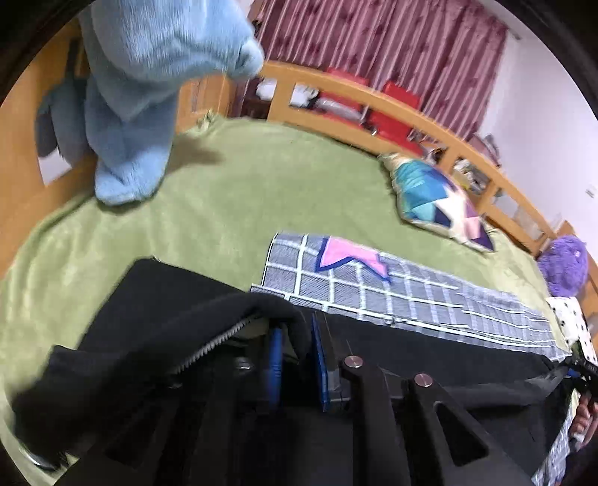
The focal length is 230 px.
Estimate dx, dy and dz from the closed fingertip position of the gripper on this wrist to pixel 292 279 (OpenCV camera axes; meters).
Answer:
(-0.004, -0.012, 0.136)

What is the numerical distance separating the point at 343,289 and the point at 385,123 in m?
1.829

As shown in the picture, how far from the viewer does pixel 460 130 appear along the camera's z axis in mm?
1555

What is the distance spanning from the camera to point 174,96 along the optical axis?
0.306 meters

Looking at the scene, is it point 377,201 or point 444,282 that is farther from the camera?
point 377,201

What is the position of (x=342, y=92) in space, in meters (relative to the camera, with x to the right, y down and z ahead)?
(0.151, -0.540, 0.589)

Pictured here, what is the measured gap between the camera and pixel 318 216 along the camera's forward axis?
39.3cm

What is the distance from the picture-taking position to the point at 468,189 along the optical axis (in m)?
1.238

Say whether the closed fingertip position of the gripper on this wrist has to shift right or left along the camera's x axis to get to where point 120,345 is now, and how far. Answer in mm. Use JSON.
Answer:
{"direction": "left", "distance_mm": 154}

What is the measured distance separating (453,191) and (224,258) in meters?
0.617

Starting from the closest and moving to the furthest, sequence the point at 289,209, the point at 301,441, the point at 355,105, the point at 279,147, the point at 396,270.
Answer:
the point at 301,441 → the point at 396,270 → the point at 289,209 → the point at 279,147 → the point at 355,105

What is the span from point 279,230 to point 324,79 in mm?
594

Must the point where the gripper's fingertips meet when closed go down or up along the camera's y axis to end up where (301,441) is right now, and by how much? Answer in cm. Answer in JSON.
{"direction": "down", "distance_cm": 9.7}

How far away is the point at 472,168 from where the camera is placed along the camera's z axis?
1334 mm

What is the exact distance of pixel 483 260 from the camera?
1.650 feet

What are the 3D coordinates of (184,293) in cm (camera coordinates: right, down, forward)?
(-10.8, 3.3, 20.4)

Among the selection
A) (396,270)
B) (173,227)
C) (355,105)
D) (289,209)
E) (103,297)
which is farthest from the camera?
(355,105)

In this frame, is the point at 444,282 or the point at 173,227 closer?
the point at 173,227

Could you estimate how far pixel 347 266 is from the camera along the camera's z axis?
0.310 m

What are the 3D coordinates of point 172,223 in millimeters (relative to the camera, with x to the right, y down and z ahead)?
(-170, -49, 283)

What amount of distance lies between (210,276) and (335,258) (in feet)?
0.543

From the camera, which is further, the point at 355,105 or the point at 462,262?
the point at 355,105

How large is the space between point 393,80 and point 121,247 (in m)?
2.181

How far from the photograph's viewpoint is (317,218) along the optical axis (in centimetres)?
38.7

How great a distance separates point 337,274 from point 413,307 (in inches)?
4.73

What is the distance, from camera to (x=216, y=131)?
0.579m

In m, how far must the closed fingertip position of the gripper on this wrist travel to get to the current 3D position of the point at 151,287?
0.160
